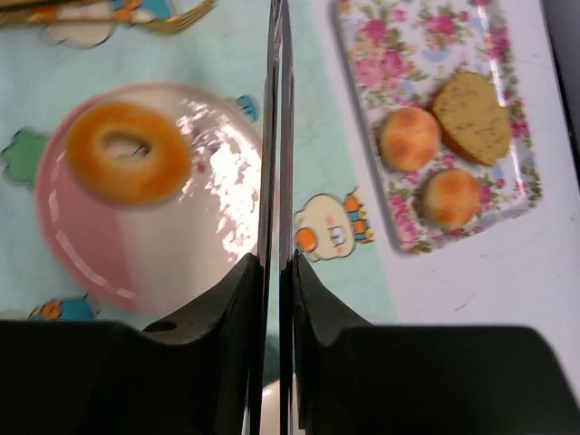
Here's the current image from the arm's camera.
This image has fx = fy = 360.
In the gripper's forward direction, the gap from the tips to the placemat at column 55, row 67 measures 20.8 cm.
With respect to the gripper tips, the lateral displacement of the placemat is 19.5 cm to the left.
Given the floral tray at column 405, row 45 and the round bun at column 133, row 181, the closer one to the gripper is the round bun.
